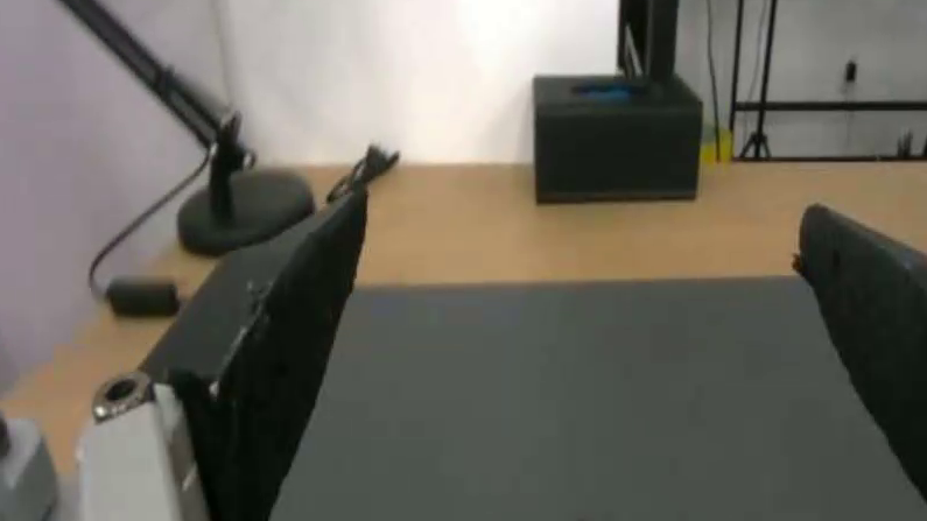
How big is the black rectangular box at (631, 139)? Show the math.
Actual span ≈ 19.9 cm
Edges: (534, 139), (700, 139)
Span in the image = 700 - 534 = 166 px
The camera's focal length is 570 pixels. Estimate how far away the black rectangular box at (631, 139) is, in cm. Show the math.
Depth = focal length · actual span / span in the image = 570 · 19.9 / 166 = 68.3 cm
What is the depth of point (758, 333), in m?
0.492
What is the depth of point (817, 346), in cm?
47.6
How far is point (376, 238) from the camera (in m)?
0.643
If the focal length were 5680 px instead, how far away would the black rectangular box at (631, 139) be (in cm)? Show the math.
Depth = focal length · actual span / span in the image = 5680 · 19.9 / 166 = 680.9 cm
